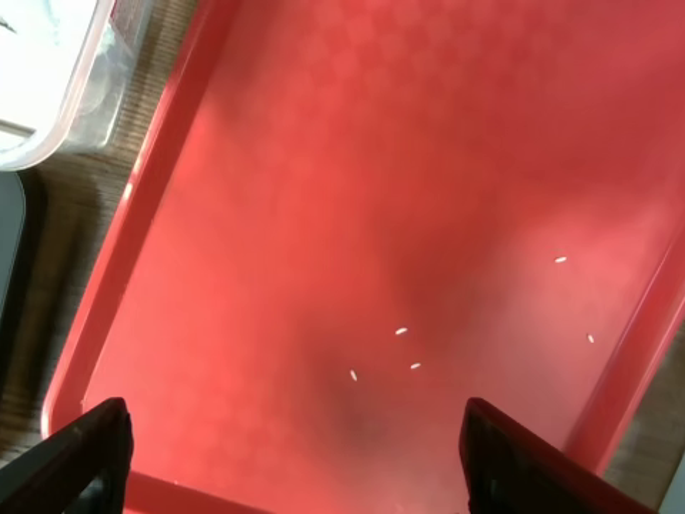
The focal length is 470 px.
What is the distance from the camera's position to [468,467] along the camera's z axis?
95mm

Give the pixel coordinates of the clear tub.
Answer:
(77, 99)

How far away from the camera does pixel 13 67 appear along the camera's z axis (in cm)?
19.2

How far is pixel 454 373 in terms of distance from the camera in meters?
0.265

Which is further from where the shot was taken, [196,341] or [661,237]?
[661,237]

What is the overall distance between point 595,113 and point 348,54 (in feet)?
0.454

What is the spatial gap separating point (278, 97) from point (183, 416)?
0.169 meters

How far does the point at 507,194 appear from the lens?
25.6 centimetres

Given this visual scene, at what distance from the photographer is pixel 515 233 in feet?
0.855

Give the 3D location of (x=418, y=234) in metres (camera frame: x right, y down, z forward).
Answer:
(0.039, -0.012, 0.248)

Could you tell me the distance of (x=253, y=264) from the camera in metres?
0.231

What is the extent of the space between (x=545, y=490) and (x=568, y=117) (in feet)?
0.777

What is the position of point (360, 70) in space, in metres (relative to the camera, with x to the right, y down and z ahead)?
(0.008, -0.092, 0.229)

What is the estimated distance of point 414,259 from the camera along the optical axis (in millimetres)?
250

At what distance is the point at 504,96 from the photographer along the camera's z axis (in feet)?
0.813

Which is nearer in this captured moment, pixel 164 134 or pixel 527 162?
pixel 164 134

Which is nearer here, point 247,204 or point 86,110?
point 86,110

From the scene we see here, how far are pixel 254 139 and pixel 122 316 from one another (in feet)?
0.359
